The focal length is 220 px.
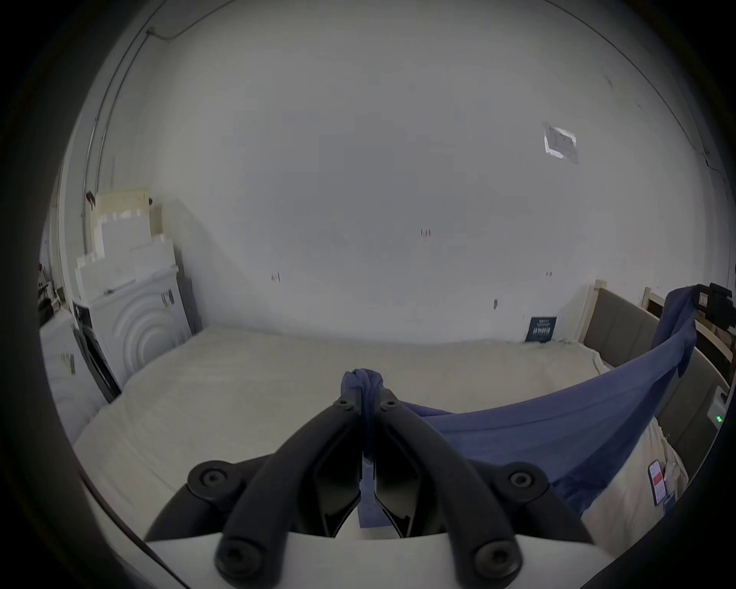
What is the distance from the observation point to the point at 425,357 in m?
0.794

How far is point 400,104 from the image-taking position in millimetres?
627

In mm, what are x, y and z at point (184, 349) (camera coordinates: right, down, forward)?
(-824, 241, 722)

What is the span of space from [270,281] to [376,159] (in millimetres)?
693

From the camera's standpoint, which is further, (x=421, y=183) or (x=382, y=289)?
(x=382, y=289)

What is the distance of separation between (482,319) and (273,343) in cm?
91.5

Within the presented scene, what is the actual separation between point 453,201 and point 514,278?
1.377 feet

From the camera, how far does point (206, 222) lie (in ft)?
2.889

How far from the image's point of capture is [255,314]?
1.010 metres

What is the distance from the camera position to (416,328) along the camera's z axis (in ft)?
3.032

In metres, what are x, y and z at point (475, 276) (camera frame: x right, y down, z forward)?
(0.437, -0.078, 0.819)

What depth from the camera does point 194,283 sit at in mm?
1011

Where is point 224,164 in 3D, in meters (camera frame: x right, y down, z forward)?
(-0.696, -0.632, 0.771)

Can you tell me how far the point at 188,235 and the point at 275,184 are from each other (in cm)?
64.8

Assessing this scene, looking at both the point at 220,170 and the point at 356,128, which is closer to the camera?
the point at 356,128

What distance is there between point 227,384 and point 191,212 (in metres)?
0.940

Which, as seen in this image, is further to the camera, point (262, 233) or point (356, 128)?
point (262, 233)

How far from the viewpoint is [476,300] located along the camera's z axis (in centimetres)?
85.2

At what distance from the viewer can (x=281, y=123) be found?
69.2cm

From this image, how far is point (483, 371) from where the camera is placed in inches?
26.87

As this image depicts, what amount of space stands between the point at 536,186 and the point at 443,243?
50.1 centimetres
